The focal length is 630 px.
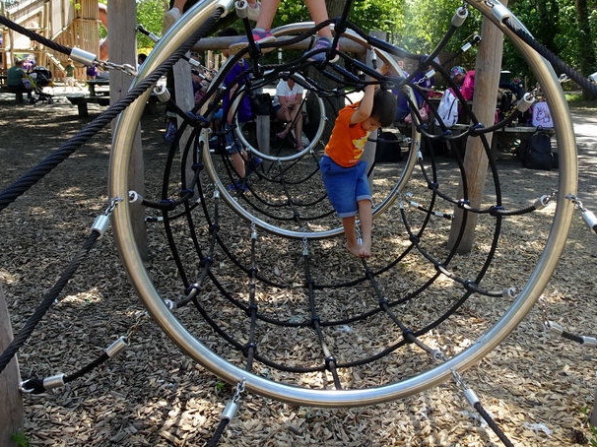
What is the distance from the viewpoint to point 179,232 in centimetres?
443

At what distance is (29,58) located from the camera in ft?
85.7

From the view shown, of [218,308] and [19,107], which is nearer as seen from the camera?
[218,308]

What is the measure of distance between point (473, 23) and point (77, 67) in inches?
629

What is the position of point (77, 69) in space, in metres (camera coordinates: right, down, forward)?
(-9.18, -6.48, 26.73)

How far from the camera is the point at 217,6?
1.67 meters

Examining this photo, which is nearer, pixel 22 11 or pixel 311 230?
pixel 311 230

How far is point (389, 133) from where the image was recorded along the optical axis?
25.3ft

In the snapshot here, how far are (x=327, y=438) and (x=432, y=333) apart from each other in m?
0.96

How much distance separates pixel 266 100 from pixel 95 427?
557 cm

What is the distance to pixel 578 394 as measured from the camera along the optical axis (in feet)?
7.92

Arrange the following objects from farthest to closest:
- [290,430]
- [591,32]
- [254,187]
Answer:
1. [591,32]
2. [254,187]
3. [290,430]

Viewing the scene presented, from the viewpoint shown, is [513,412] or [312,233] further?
[312,233]

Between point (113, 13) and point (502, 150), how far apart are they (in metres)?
6.19

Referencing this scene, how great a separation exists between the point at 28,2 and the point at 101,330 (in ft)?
78.2

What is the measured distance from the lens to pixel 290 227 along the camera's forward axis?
15.2 ft

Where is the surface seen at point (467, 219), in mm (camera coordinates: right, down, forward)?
(1050, -29, 3807)

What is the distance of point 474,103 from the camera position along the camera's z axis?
3.54 metres

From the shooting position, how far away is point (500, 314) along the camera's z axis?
316 centimetres

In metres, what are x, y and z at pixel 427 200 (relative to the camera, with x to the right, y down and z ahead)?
(1.15, -0.21, 5.49)

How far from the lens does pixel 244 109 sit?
7908 mm

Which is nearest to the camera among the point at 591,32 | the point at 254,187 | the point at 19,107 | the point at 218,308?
the point at 218,308

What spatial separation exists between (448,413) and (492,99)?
1924 mm
